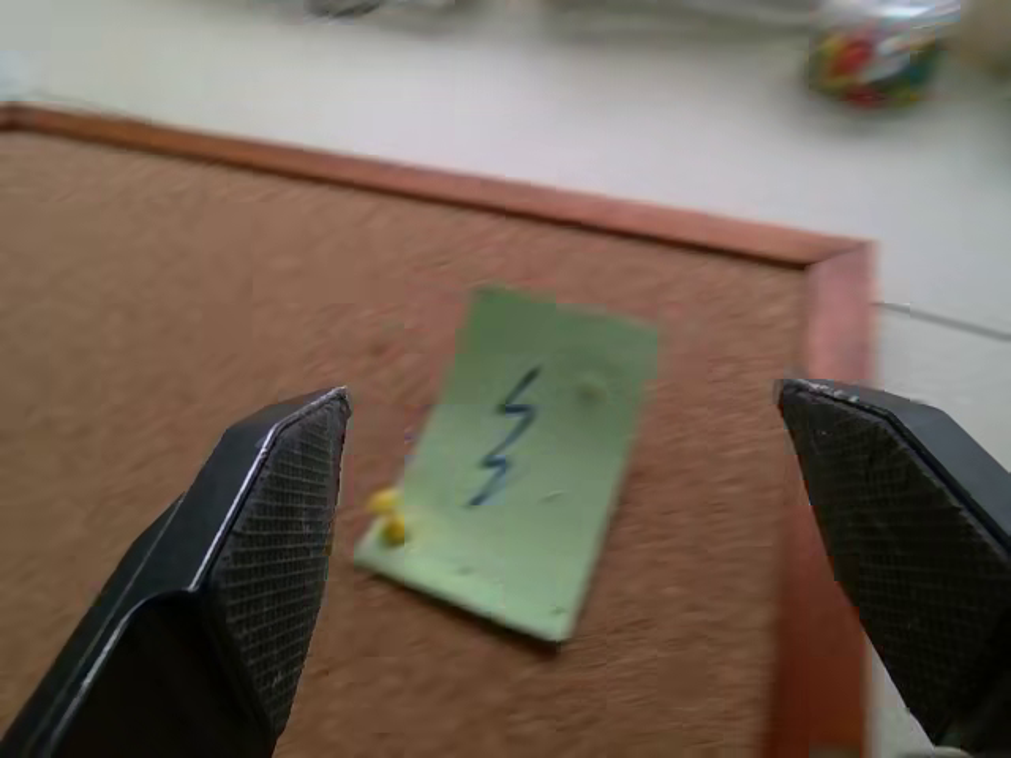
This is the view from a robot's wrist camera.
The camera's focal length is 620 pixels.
Along whichever side is longest, how long is the green note seen at <514, 469> in mm? Digits only.
75
open gripper how much for the green note seen at <514, 469> in mm? Digits only.
51
Not the pixel distance, the real one: how far is the green note seen at <514, 469> from the yellow pushpin seen at <384, 504> in mm? Digits only.
33
